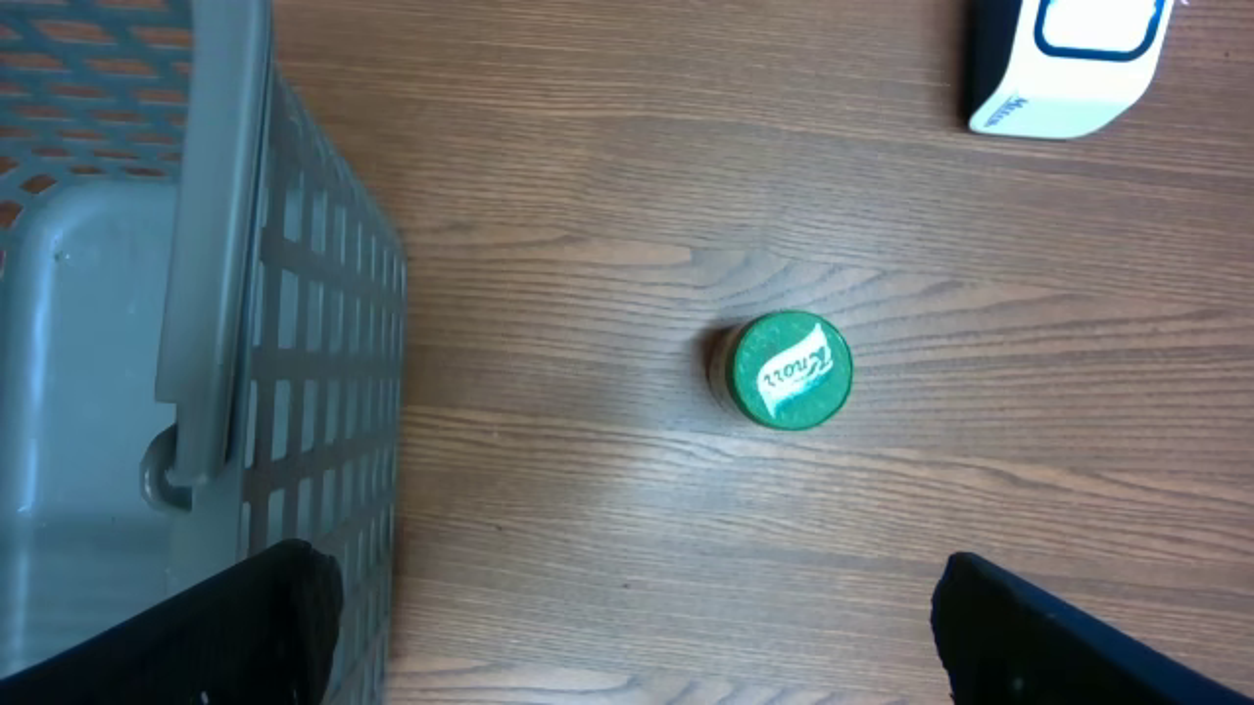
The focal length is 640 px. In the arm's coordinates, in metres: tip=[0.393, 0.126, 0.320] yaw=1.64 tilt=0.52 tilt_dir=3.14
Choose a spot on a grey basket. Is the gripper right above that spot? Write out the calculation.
Grey basket: pixel (202, 257)
Spot straight below the gripper: (606, 435)
Offset right in the image ≈ -0.097 m
Offset up in the image ≈ 0.059 m
Image right, in the arm's axes = (cos(yaw), sin(yaw)) = (cos(1.64), sin(1.64)) = (-0.069, 0.998)
Image up, in the arm's axes = (-sin(yaw), cos(yaw)) = (-0.998, -0.069)
Move = offset right * image right + offset up * image up = -0.097 * (-0.069, 0.998) + 0.059 * (-0.998, -0.069) = (-0.052, -0.101) m
New position = tip + move = (0.393, 0.126) + (-0.052, -0.101) = (0.341, 0.025) m
Length of the move = sqrt((-0.052)^2 + (-0.101)^2) = 0.114 m
Lined up (within 0.02 m)? 0.114 >= 0.02, so no
